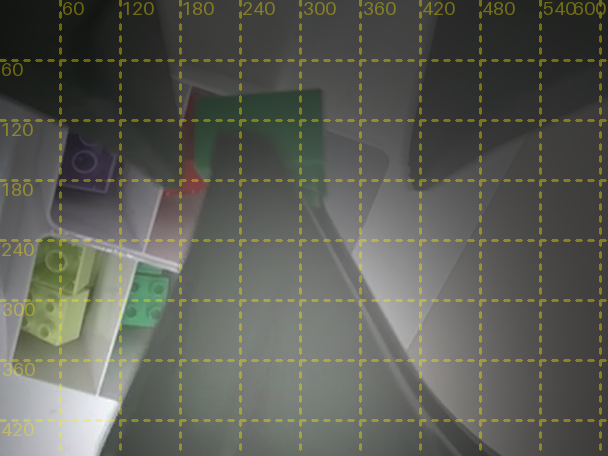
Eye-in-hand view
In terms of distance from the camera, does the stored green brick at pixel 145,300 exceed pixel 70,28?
Yes
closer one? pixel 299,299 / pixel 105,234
Pixel 299,299
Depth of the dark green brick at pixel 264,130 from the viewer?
13.1 cm
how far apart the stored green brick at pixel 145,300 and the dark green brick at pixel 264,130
23.6 cm
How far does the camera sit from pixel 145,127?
10.3 cm
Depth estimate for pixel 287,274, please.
11.6 cm
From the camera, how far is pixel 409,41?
41.5 cm
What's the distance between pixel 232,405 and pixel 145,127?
5.7 cm
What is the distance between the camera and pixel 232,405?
10.8 cm
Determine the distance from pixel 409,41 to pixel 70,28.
38.3 cm
